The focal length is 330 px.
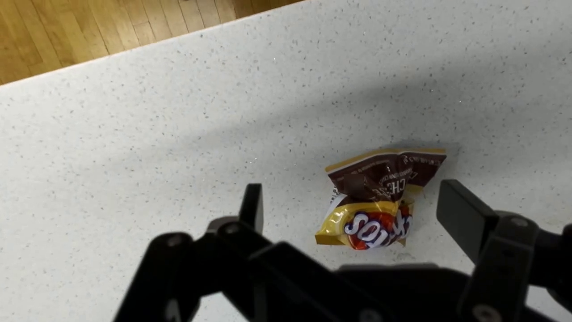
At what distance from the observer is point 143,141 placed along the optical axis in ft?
1.10

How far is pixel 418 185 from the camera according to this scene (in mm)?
312

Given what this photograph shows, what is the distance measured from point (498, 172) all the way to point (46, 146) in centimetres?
47.3

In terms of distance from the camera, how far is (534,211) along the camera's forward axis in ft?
1.19

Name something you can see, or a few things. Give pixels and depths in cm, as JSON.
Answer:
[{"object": "packet", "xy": [379, 197], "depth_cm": 30.9}]

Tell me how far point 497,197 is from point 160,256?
1.221 feet

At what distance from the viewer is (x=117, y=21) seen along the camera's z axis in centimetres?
112.9

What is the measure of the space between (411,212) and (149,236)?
0.948 feet

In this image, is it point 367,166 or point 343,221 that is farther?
point 343,221

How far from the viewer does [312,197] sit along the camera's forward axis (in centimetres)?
35.6

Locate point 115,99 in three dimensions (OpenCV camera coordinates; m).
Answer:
(-0.170, -0.057, 0.320)

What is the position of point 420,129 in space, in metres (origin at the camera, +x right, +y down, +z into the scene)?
(0.133, -0.028, 0.330)

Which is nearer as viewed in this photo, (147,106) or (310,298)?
(310,298)

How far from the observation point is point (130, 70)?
12.25 inches

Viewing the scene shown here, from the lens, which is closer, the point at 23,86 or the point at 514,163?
the point at 23,86

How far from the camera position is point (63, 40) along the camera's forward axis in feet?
3.75

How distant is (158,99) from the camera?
320mm

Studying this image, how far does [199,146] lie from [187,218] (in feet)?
0.28
